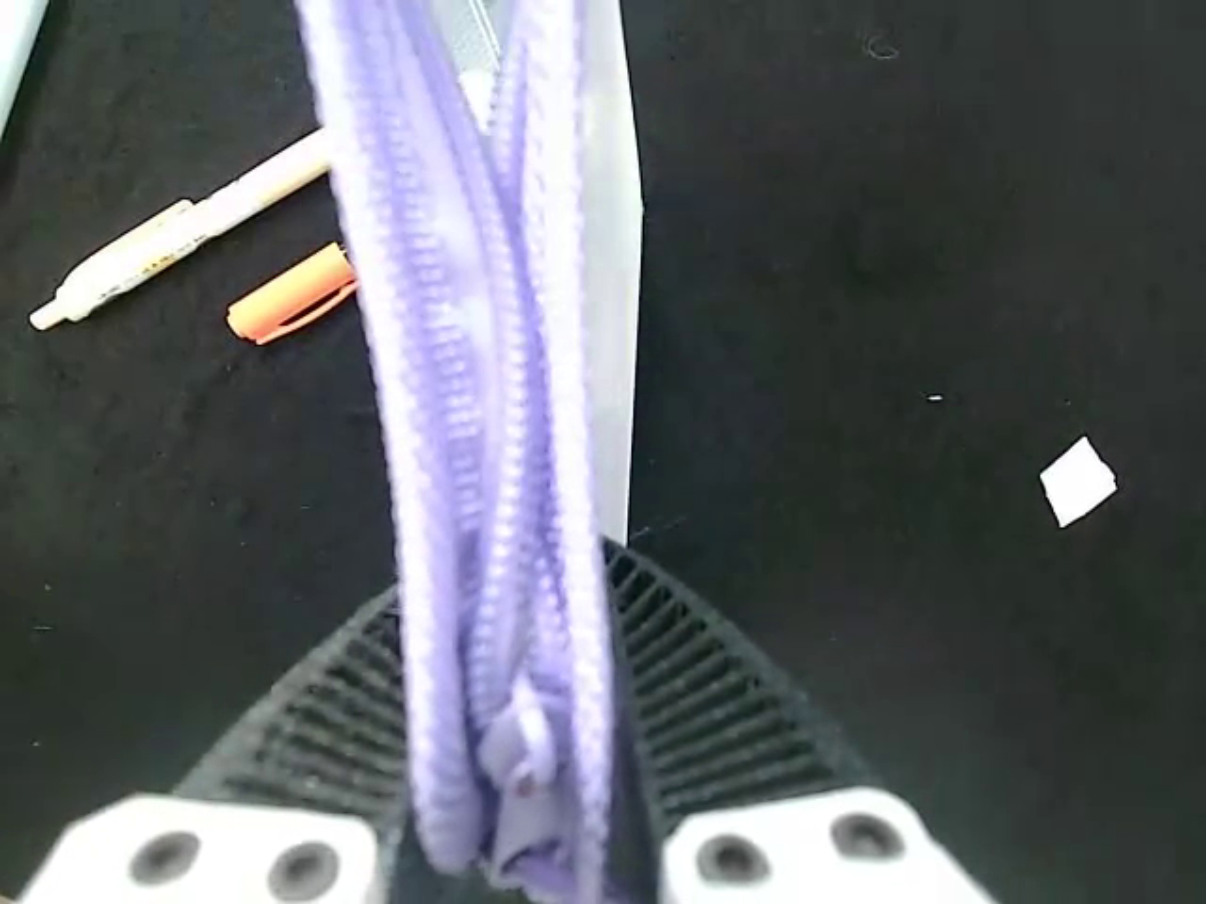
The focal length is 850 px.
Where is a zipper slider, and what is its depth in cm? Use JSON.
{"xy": [515, 741], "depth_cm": 10.1}
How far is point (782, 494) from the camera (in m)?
0.279
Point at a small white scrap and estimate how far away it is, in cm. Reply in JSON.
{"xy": [1078, 483], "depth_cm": 28.5}
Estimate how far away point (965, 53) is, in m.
0.280
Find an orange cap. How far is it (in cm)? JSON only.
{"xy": [293, 294], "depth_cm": 26.3}
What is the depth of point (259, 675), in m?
0.271
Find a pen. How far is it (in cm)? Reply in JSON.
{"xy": [181, 226], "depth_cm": 26.2}
